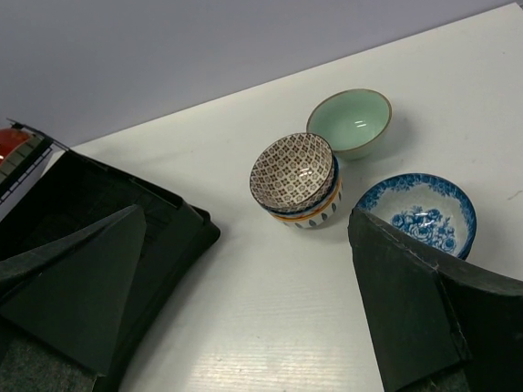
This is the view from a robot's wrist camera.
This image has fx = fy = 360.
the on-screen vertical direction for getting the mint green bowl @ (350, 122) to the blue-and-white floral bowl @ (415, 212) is down
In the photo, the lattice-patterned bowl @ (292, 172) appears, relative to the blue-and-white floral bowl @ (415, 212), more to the left.
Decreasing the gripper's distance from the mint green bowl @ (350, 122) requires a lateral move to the right.
